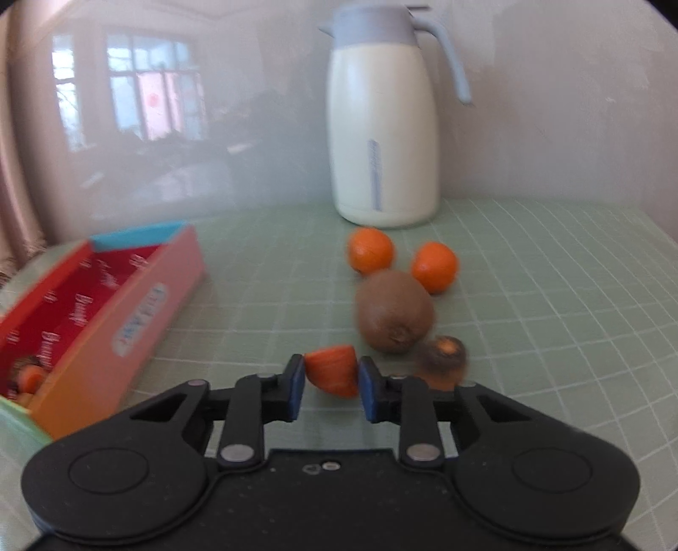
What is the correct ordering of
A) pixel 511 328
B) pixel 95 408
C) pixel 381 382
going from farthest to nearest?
1. pixel 511 328
2. pixel 95 408
3. pixel 381 382

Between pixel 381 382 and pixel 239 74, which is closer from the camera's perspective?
pixel 381 382

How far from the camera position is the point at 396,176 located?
1.035 ft

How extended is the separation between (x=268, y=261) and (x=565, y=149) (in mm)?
482

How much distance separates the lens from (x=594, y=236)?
298mm

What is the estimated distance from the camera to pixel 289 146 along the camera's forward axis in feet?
1.410

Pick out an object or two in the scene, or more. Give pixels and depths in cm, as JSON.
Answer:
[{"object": "jug", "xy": [383, 139], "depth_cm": 29.7}, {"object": "red box", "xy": [105, 296], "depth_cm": 29.2}, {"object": "carrot chunk", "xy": [332, 370], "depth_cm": 12.9}]

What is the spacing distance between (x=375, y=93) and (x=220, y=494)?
33.6cm

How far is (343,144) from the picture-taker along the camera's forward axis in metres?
0.320

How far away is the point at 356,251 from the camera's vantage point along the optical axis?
255mm

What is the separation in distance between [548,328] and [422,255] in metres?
0.114

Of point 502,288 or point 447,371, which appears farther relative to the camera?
point 502,288

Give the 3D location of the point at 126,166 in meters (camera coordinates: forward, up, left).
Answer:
(0.458, 0.223, 0.377)

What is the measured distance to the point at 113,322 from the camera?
0.172 meters

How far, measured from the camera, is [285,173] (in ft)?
1.489

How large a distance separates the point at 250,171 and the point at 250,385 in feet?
1.430

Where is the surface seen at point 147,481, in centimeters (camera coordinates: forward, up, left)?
(4.3, -3.6, 3.4)

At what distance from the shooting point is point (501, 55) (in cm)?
31.1
